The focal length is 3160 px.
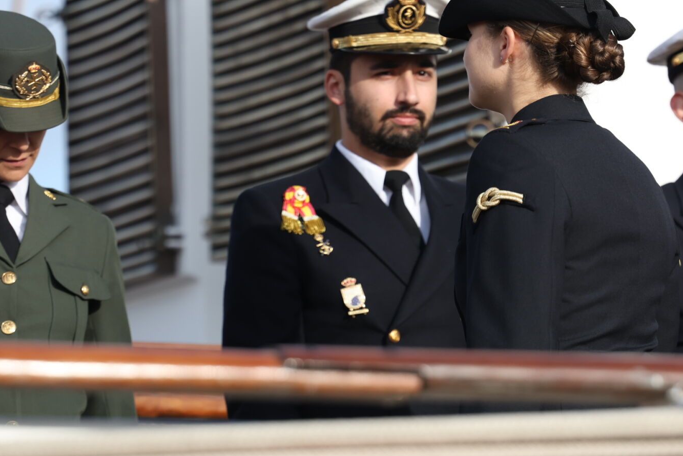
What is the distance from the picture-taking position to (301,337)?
7.25m

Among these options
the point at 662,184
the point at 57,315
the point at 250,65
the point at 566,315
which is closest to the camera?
the point at 566,315

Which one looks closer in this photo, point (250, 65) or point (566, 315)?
point (566, 315)

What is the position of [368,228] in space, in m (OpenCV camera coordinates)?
(0.06, 0.00, 7.42)

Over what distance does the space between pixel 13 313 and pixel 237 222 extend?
3.45ft

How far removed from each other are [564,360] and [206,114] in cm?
1245

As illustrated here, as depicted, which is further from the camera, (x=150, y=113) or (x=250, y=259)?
(x=150, y=113)

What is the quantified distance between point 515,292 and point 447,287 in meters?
2.31

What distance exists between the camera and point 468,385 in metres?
2.92

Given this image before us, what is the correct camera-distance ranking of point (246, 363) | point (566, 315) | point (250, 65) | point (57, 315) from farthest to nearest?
point (250, 65), point (57, 315), point (566, 315), point (246, 363)

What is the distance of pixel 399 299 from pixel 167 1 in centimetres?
866

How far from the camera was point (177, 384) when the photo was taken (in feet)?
9.30

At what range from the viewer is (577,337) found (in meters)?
5.13

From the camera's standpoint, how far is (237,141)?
14898mm

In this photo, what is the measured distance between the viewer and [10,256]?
6.69 metres

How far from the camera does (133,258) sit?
640 inches

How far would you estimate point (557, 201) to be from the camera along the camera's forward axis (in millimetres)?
5118

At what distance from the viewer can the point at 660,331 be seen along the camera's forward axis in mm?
5568

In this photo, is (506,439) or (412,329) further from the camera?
(412,329)

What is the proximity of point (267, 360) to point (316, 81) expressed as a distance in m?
10.8

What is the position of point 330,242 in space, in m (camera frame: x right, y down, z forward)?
(-0.03, 0.03, 7.38)

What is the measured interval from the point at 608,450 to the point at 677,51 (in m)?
6.02

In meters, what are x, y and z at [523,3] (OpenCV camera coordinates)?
(0.32, -0.39, 5.54)
